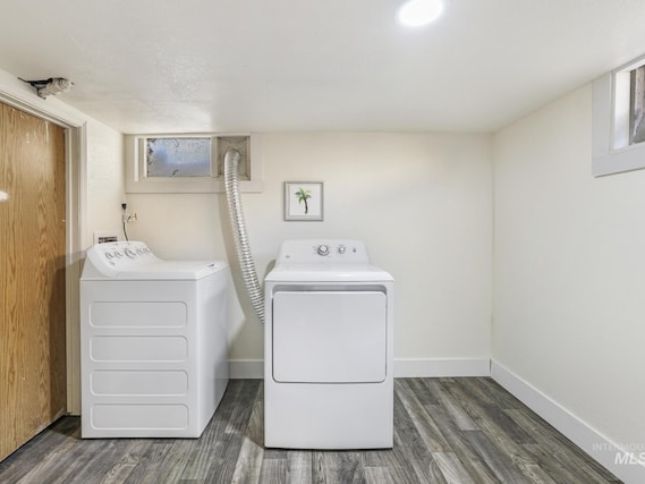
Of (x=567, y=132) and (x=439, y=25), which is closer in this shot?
(x=439, y=25)

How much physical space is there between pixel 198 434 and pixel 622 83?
9.37 ft

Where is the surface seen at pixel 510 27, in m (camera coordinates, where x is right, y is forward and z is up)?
(0.71, 1.31, 0.81)

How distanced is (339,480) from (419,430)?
0.64 m

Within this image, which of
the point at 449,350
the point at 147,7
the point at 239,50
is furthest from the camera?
the point at 449,350

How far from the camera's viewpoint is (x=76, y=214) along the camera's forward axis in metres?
2.08

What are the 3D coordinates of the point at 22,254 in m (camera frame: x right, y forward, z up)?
(-1.61, 1.77, -0.07)

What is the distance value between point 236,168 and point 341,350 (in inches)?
60.8

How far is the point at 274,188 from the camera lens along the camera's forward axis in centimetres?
269

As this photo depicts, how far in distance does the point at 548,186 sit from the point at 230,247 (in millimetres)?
2216

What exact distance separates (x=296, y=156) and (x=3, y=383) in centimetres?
222

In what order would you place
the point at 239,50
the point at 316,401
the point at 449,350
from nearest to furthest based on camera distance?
the point at 239,50
the point at 316,401
the point at 449,350

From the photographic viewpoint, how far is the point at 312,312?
1.79 meters

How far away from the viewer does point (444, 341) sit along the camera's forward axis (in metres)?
2.78

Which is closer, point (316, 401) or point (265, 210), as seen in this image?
point (316, 401)

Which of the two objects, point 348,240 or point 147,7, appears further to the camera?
point 348,240

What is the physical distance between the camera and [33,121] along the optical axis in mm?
1854

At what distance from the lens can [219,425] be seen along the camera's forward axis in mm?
2031

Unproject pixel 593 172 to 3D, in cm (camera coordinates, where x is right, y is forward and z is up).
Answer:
(141, 182, 36)

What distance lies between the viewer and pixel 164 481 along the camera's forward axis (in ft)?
5.17

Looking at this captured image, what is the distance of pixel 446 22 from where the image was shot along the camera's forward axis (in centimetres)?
127

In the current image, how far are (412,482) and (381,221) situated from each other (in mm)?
1710

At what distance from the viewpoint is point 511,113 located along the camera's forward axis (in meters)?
2.30
